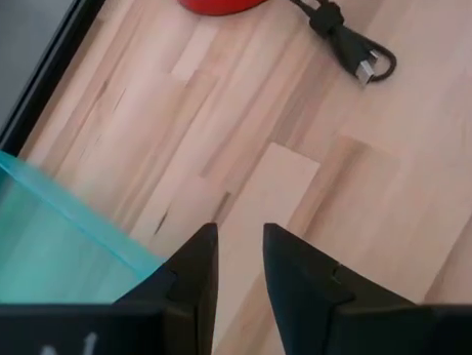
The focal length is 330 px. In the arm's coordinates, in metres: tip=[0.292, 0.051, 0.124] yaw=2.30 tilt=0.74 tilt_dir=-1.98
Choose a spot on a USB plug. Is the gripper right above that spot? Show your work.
USB plug: pixel (365, 65)
Spot straight below the gripper: (297, 266)
Gap right in the image ≈ 0.060 m
Gap up in the image ≈ 0.132 m
Image right, in the arm's axes = (cos(yaw), sin(yaw)) = (cos(2.30), sin(2.30)) = (-0.666, 0.746)
Image up, in the arm's axes = (-sin(yaw), cos(yaw)) = (-0.746, -0.666)
Move = gap right × image right + gap up × image up = 0.060 × (-0.666, 0.746) + 0.132 × (-0.746, -0.666) = (-0.138, -0.043) m
New position = tip + move = (0.292, 0.051) + (-0.138, -0.043) = (0.154, 0.008) m
Length of the move = √((-0.138)² + (-0.043)²) = 0.145 m
Lined up (within 0.02 m)? 0.145 ≥ 0.02, so no
